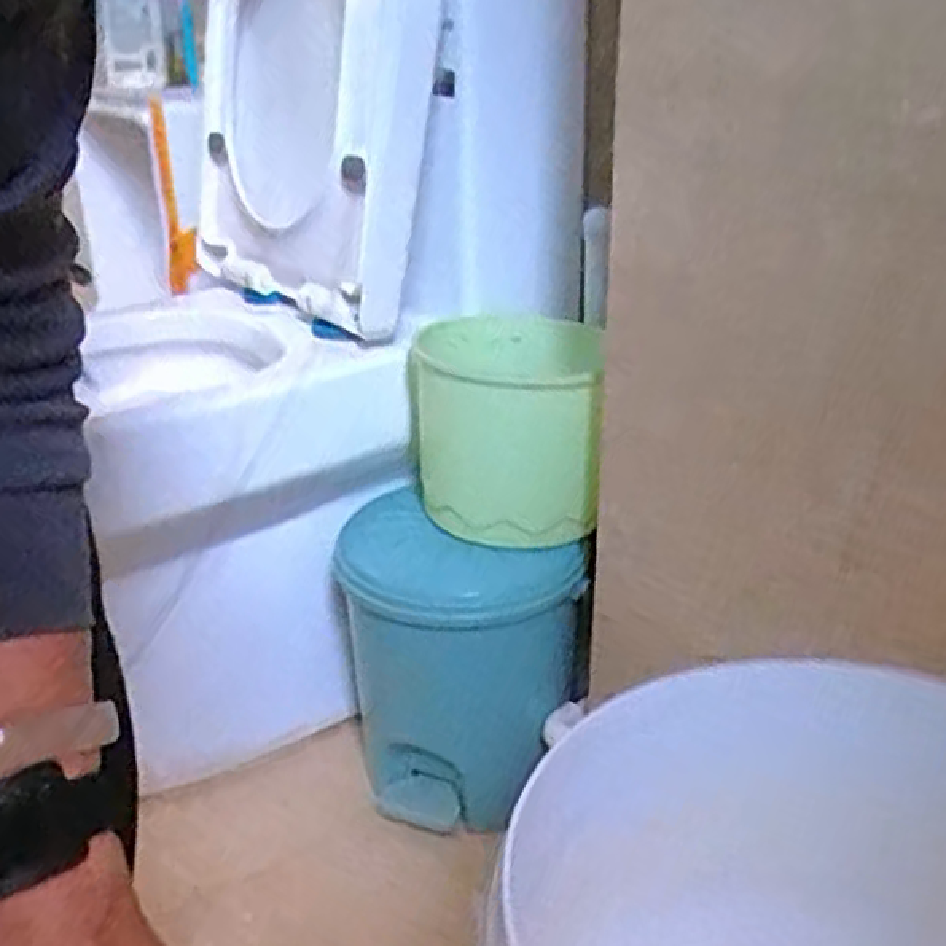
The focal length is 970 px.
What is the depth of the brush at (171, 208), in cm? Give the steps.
Edge pixels: (161, 95), (184, 293)
True span parallel to the image plane ~ 26.9 cm
Span in the image = sqrt((184 - 161)**2 + (293 - 95)**2) = 199 px
Distance from the camera = focal length * true span / span in the image = 970 * 26.9 / 199 = 131.1 cm
